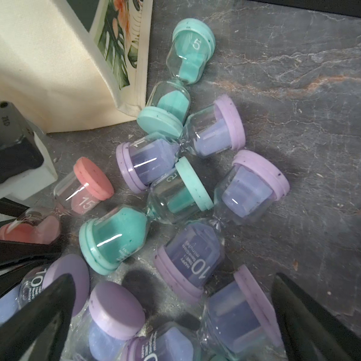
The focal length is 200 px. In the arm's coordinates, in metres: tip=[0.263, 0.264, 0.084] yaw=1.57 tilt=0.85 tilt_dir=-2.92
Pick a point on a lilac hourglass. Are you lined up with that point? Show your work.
Lilac hourglass: pixel (190, 254)
Where the gripper would land, going straight down: (188, 282)
Error right in the image ≈ 0.001 m
Error up in the image ≈ 0.015 m
Image right, in the arm's axes = (cos(yaw), sin(yaw)) = (cos(1.57), sin(1.57)) = (0.001, 1.000)
Image up, in the arm's axes = (-sin(yaw), cos(yaw)) = (-1.000, 0.001)
Move = error right * image right + error up * image up = 0.001 * (0.001, 1.000) + 0.015 * (-1.000, 0.001) = (-0.015, 0.001) m
Goal = tip + move = (0.263, 0.264) + (-0.015, 0.001) = (0.248, 0.265) m
Distance to move = sqrt((-0.015)^2 + 0.001^2) = 0.015 m
Lined up (within 0.02 m)? 0.015 < 0.02, so yes
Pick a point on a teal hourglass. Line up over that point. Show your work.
Teal hourglass: pixel (114, 237)
Where the gripper would land, going straight down: (188, 282)
Error right in the image ≈ -0.056 m
Error up in the image ≈ 0.026 m
Image right, in the arm's axes = (cos(yaw), sin(yaw)) = (cos(1.57), sin(1.57)) = (0.001, 1.000)
Image up, in the arm's axes = (-sin(yaw), cos(yaw)) = (-1.000, 0.001)
Move = error right * image right + error up * image up = -0.056 * (0.001, 1.000) + 0.026 * (-1.000, 0.001) = (-0.026, -0.056) m
Goal = tip + move = (0.263, 0.264) + (-0.026, -0.056) = (0.237, 0.208) m
Distance to move = sqrt((-0.026)^2 + (-0.056)^2) = 0.062 m
Lined up before moving (within 0.02 m)? 0.062 >= 0.02, so no
